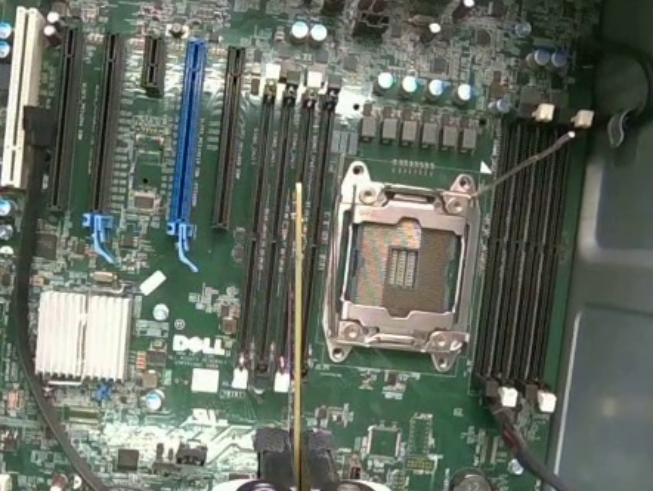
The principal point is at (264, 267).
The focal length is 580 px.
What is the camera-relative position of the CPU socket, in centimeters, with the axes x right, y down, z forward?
(7.3, -1.3, 30.0)

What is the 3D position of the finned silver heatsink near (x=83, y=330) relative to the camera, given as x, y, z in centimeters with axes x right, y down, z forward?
(-9.1, 3.2, 29.2)

